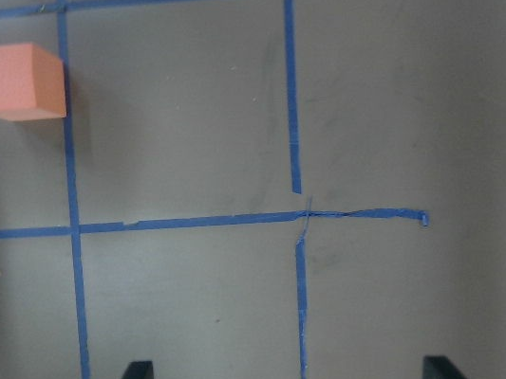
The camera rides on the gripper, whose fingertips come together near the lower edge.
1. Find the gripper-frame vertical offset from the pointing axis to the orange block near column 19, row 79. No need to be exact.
up 16 cm
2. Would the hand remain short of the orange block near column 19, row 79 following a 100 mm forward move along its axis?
yes
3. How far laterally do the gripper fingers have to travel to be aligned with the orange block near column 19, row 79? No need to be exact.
left 24 cm
